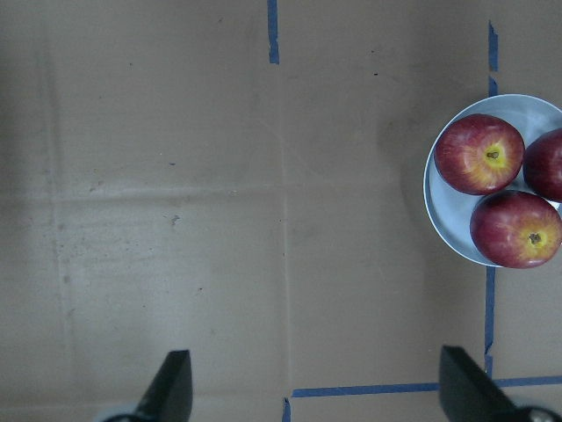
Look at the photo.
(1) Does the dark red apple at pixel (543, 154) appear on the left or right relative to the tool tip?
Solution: Right.
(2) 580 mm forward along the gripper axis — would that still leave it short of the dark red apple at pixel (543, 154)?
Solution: No.
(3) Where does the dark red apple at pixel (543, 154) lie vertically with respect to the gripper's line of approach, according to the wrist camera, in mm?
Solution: 91 mm up.
